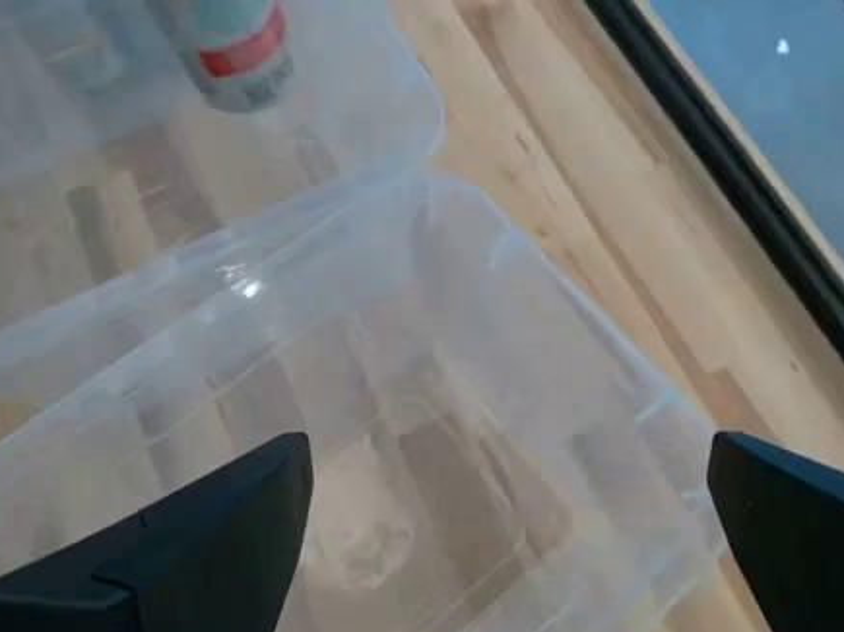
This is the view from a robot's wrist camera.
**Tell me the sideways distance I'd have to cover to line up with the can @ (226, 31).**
Left: 0.117 metres

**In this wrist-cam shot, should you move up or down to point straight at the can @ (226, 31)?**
Up

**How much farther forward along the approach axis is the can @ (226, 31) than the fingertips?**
Roughly 0.219 metres

